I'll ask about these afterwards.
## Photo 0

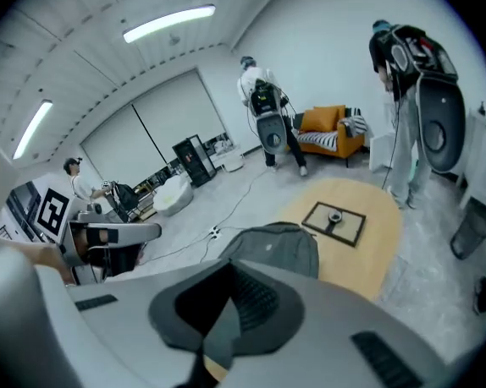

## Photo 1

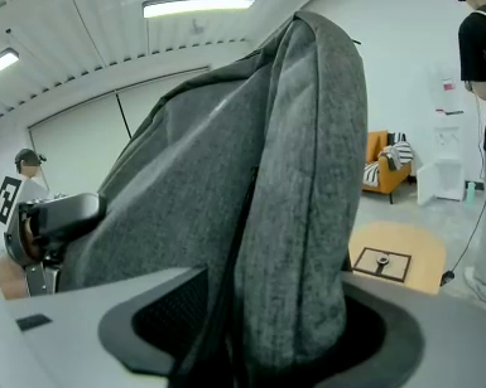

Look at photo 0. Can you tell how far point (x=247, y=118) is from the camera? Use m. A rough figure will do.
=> 2.8 meters
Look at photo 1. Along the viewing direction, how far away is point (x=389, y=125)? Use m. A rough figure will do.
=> 1.7 meters
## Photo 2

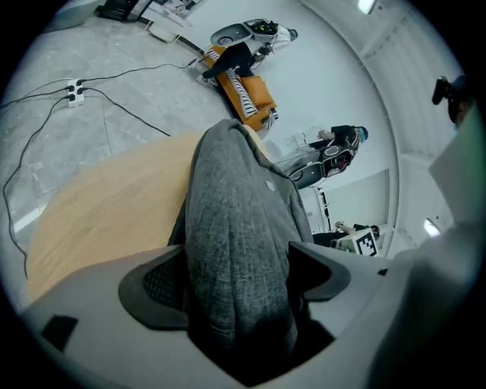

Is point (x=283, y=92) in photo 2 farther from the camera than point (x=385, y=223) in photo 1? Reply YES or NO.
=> YES
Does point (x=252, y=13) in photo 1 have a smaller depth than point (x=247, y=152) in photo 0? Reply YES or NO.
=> YES
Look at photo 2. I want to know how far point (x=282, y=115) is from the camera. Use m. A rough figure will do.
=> 1.7 meters
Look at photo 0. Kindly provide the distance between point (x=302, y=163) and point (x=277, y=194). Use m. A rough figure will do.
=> 0.5 meters
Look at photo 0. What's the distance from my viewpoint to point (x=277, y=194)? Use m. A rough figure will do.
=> 1.5 meters
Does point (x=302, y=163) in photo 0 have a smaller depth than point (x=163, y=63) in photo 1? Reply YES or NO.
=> YES
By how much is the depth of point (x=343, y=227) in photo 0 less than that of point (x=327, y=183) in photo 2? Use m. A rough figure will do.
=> 1.4 meters
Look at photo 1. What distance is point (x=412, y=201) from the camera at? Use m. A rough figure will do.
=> 1.4 meters
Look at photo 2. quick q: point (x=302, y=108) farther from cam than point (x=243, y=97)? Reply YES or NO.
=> YES
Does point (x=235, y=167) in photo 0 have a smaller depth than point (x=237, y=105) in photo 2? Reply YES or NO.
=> NO
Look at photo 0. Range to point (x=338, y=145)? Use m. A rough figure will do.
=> 1.2 meters
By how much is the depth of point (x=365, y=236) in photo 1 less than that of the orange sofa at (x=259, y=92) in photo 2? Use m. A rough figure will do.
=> 0.6 meters
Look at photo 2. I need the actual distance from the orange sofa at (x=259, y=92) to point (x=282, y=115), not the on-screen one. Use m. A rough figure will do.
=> 0.5 meters
